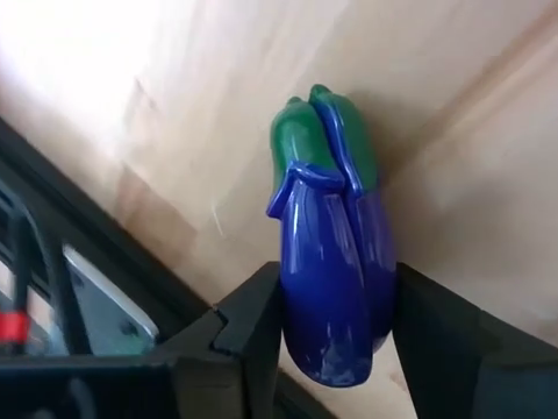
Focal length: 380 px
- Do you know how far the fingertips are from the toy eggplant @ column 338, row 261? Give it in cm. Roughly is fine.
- roughly 3 centimeters
